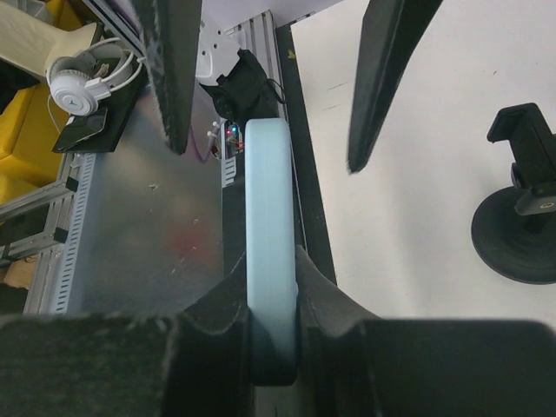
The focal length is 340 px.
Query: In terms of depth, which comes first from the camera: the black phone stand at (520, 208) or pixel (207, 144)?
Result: black phone stand at (520, 208)
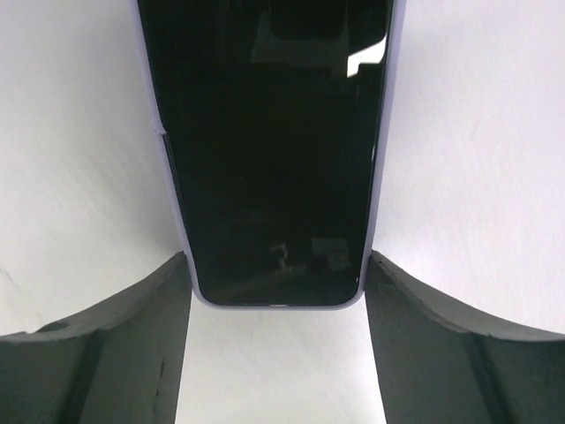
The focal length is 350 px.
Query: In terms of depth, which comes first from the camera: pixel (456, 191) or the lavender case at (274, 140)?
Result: lavender case at (274, 140)
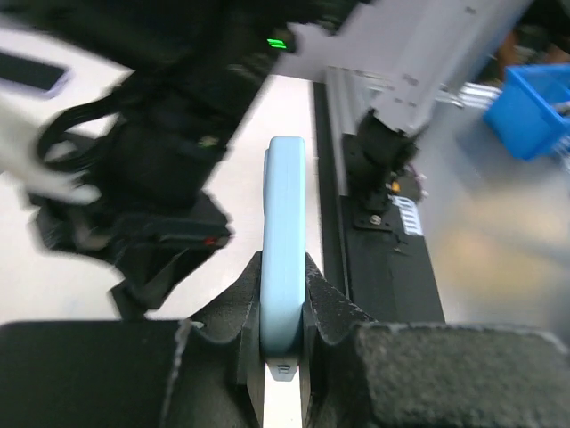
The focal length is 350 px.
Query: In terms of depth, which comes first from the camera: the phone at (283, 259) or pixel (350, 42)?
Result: phone at (283, 259)
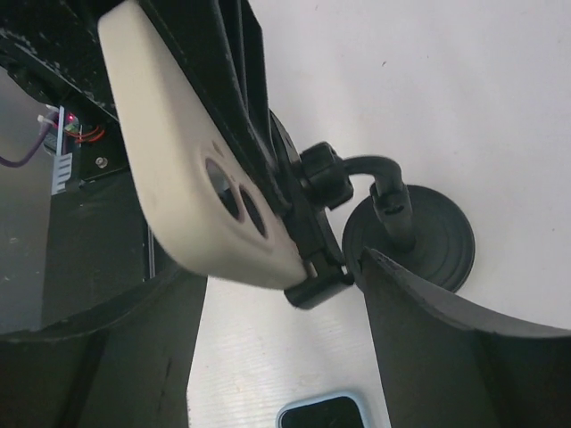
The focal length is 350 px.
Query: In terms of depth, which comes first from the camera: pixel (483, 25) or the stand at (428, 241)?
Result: stand at (428, 241)
